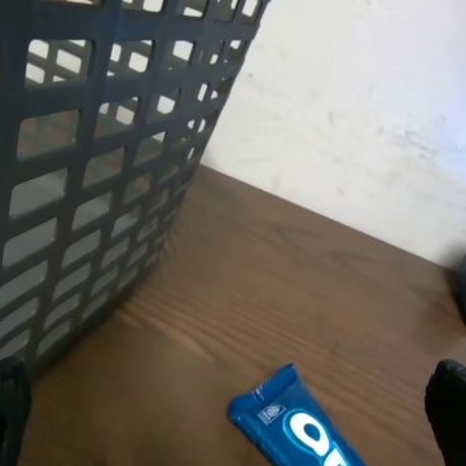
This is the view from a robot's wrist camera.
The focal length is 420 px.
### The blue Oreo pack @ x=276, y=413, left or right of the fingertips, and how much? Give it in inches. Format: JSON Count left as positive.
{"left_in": -1.3}

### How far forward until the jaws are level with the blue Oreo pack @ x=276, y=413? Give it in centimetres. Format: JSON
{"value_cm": 12.3}

